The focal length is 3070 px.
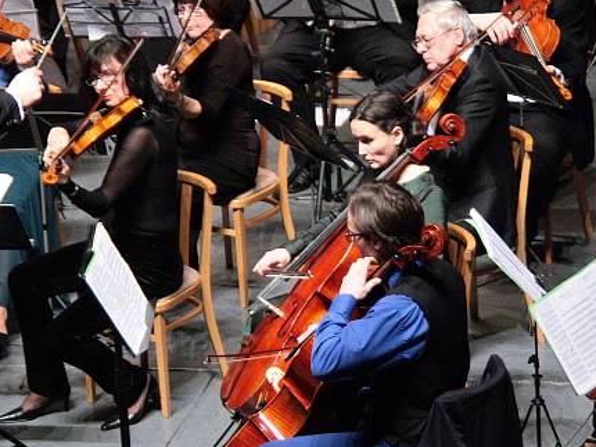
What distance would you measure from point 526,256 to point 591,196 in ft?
7.01

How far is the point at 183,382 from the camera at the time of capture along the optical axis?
11.0 m

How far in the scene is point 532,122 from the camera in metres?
12.1

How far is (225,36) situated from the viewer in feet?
38.7

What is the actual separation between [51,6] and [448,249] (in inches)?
234

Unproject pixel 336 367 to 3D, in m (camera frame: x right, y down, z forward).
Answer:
(0.09, 0.36, 7.62)

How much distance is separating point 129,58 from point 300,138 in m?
0.62

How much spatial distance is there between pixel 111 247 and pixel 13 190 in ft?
10.6

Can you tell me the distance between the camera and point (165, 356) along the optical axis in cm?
1040

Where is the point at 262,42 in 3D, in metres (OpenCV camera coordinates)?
(-0.21, -1.07, 18.09)

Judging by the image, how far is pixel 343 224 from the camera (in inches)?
352

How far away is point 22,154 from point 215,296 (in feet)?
4.22

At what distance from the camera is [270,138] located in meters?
15.7

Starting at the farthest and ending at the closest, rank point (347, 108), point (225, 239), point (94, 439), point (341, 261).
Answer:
point (347, 108) > point (225, 239) > point (94, 439) > point (341, 261)

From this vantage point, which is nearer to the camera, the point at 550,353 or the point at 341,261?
the point at 341,261

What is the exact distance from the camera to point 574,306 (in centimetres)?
747

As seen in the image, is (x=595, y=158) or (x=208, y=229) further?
(x=595, y=158)

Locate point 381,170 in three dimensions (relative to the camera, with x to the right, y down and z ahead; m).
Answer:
(0.27, -0.17, 9.94)

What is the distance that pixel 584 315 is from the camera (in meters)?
7.48

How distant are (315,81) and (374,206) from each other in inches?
245

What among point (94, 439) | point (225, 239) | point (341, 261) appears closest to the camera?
point (341, 261)

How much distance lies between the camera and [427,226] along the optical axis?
801 cm

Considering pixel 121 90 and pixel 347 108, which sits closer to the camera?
pixel 121 90
